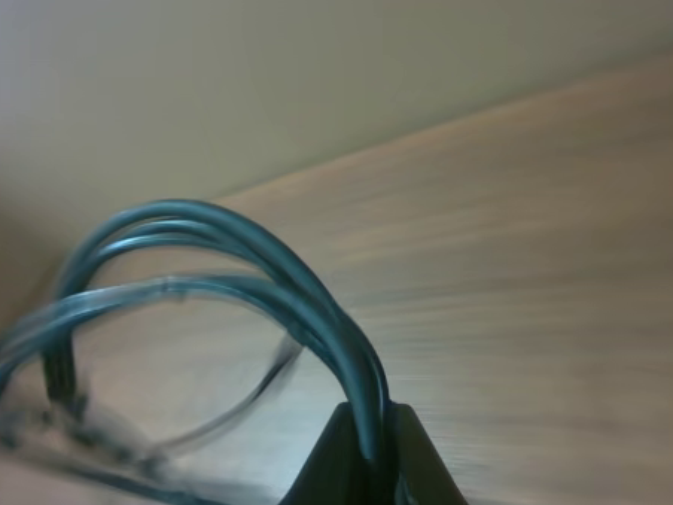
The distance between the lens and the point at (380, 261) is 44.5 centimeters.
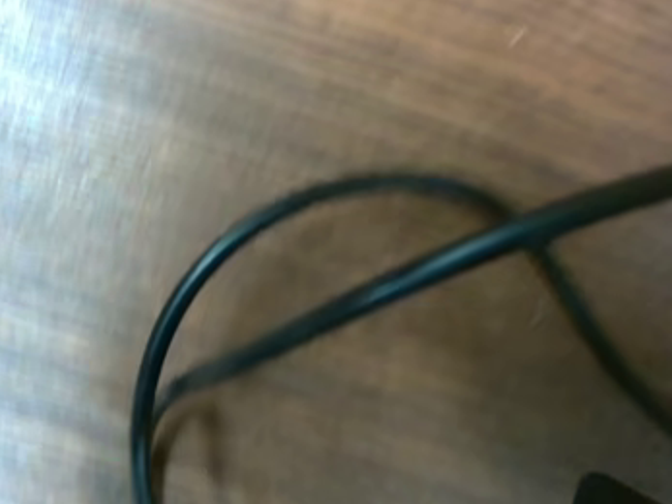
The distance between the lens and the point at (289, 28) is 11.6 centimeters.
